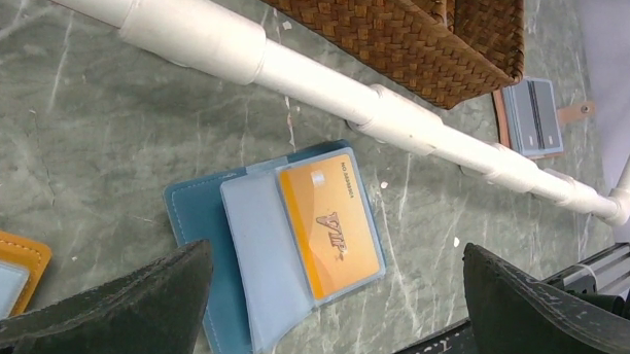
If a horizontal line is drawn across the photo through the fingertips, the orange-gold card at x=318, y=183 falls above it.
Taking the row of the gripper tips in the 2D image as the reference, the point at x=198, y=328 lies below it.
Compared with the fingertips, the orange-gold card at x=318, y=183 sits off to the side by 19 mm to the left.
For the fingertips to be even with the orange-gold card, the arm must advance 112 mm.
